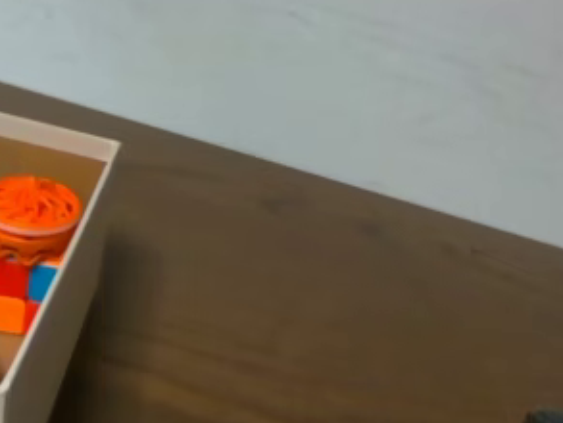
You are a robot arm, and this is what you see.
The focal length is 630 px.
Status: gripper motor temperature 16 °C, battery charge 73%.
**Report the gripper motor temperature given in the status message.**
16 °C

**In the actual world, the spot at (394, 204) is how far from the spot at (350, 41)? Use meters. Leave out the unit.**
0.163

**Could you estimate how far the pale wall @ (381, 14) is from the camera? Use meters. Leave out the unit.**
0.562

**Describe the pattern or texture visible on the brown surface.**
The brown surface has faint, darker and lighter streaks like wood grain.

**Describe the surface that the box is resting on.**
The box is resting on a brown, wood-like surface.

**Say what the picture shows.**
A pale open box holding an orange round item and some colorful blocks sits at the left of a brown surface, with a pale area behind it.

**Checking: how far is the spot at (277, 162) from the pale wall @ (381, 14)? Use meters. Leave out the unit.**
0.168

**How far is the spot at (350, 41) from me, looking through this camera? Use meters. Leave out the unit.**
0.573

